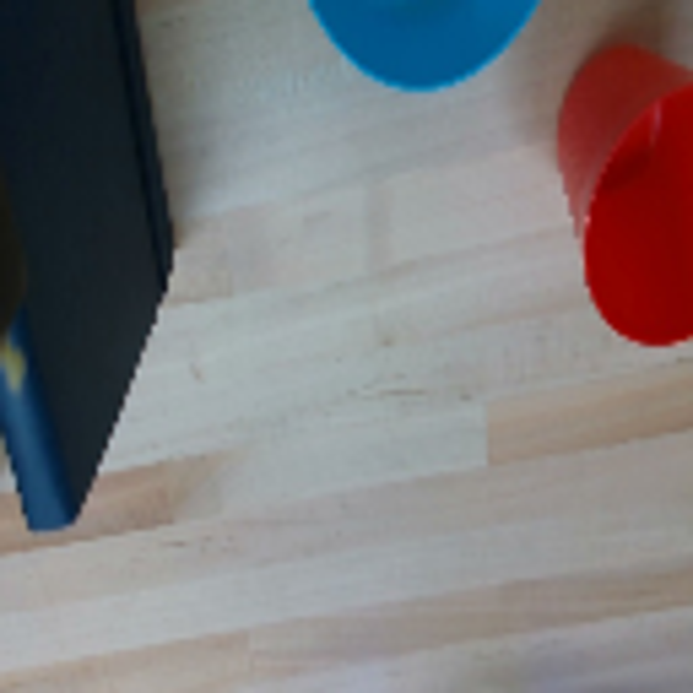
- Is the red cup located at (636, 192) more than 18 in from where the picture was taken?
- no
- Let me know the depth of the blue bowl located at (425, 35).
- 12.6 in
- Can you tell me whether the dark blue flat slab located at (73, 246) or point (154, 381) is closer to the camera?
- the dark blue flat slab located at (73, 246)
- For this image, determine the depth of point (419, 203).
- 13.6 in
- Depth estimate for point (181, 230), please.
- 13.8 in
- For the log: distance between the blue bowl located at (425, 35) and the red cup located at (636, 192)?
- 5.0 in
